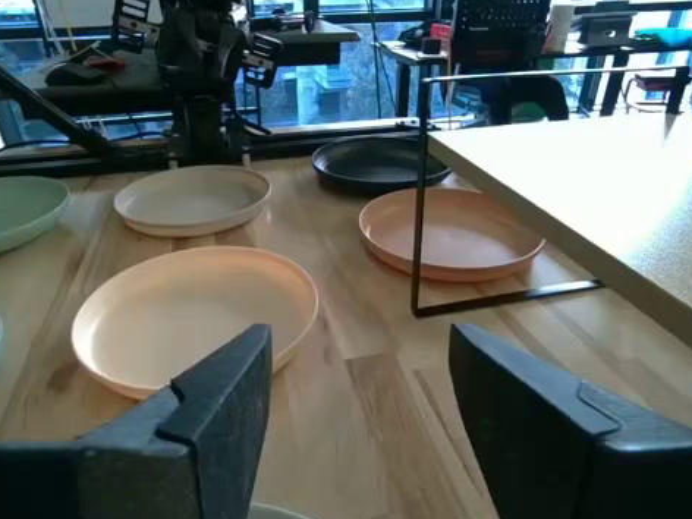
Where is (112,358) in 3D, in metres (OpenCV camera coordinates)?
(-0.171, 0.072, 0.338)

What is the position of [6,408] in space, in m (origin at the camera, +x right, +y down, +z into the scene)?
(-0.224, 0.098, 0.299)

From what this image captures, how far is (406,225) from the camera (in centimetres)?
53.8

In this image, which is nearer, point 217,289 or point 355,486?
point 355,486

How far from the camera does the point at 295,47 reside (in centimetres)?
99.5

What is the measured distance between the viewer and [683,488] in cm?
4.9

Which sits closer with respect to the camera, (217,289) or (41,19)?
(217,289)

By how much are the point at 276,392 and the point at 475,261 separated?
0.244 m

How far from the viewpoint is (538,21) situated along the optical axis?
2.329m

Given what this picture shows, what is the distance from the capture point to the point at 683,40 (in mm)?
2624

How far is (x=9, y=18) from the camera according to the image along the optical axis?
2913 mm

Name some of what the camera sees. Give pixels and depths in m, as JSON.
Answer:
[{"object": "peach plate", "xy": [195, 313], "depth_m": 0.391}, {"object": "terracotta plate", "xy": [452, 229], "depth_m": 0.527}]

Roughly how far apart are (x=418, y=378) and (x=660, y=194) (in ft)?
0.593

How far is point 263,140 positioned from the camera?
76.6cm

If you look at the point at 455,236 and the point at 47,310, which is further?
the point at 455,236

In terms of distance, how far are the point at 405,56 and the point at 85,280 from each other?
2210 millimetres

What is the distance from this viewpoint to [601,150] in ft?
0.957

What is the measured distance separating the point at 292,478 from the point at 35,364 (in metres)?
0.216
